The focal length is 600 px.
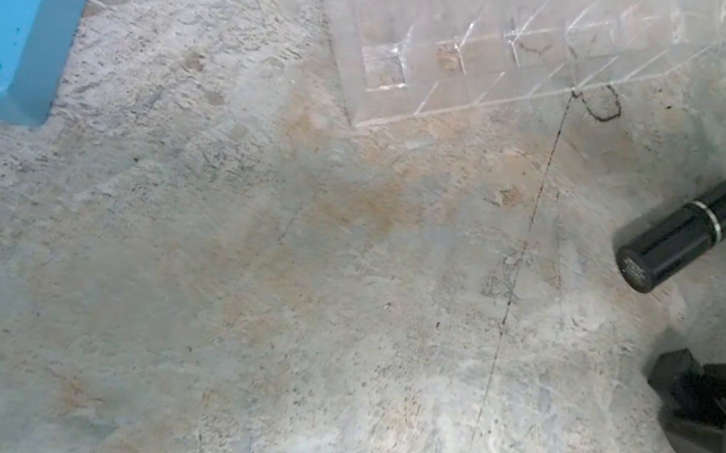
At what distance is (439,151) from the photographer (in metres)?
0.228

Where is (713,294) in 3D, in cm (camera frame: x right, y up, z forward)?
(15.1, -2.8, 23.6)

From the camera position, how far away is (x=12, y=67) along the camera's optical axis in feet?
0.602

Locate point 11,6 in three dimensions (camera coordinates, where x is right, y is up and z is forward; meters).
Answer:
(-0.091, 0.056, 0.186)

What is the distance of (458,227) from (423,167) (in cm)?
2.5

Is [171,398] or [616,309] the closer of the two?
[171,398]

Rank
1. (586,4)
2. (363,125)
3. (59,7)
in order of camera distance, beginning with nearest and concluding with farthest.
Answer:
(59,7) < (363,125) < (586,4)

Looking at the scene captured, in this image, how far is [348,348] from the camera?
21.4 cm

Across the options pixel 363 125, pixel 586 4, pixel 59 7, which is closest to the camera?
pixel 59 7

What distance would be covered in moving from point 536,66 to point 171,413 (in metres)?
0.175

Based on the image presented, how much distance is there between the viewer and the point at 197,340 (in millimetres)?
208

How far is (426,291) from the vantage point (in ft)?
0.721

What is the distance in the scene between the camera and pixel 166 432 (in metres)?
0.204

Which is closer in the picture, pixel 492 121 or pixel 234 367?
pixel 234 367

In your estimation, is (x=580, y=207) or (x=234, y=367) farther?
(x=580, y=207)

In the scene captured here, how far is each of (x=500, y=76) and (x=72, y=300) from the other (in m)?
0.161

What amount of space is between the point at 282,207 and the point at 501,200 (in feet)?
0.262

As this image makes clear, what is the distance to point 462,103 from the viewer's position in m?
0.232

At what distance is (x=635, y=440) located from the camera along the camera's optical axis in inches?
8.75

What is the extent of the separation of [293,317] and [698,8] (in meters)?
0.223

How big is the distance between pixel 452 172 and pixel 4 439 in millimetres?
153

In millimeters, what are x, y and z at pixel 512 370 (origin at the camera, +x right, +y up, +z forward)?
(57, -50, 220)

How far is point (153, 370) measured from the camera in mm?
205
